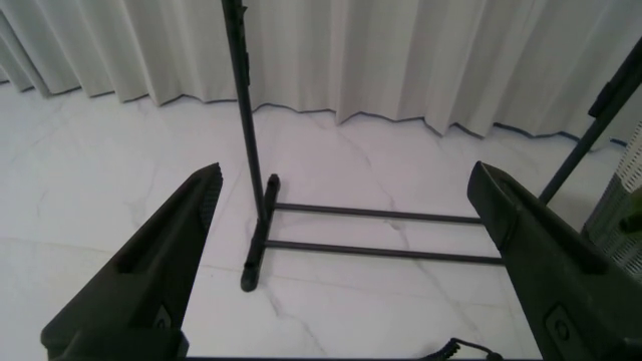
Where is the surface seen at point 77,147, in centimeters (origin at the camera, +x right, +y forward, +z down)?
(-89.9, 119.4, -12.7)

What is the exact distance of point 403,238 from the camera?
37.45 inches

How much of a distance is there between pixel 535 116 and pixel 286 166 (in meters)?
1.00

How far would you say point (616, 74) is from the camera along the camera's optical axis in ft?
1.96

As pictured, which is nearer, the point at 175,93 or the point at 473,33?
the point at 473,33

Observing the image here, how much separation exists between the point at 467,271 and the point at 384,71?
0.79 meters

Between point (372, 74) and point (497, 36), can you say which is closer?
point (497, 36)

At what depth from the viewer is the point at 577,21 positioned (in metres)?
1.04

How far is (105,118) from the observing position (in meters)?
1.34

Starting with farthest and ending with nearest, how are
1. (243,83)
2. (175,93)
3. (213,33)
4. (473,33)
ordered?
(175,93) > (213,33) > (473,33) > (243,83)

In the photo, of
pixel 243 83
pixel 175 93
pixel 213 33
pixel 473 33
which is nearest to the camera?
pixel 243 83

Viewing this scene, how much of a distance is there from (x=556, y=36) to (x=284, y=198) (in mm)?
1049

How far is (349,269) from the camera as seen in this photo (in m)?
0.87

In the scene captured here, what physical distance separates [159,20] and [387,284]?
1258mm

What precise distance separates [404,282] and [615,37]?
42.48 inches

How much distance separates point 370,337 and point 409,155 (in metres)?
0.71

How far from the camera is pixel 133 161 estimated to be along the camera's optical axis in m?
1.15

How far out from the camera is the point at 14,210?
0.98 m

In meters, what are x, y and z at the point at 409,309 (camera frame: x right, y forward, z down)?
(0.221, 0.793, 0.312)

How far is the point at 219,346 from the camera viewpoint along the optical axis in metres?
0.71

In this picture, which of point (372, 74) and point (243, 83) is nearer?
point (243, 83)

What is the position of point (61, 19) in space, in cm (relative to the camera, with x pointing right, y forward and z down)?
(-99.4, 123.8, -62.7)

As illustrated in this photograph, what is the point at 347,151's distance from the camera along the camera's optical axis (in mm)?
1236
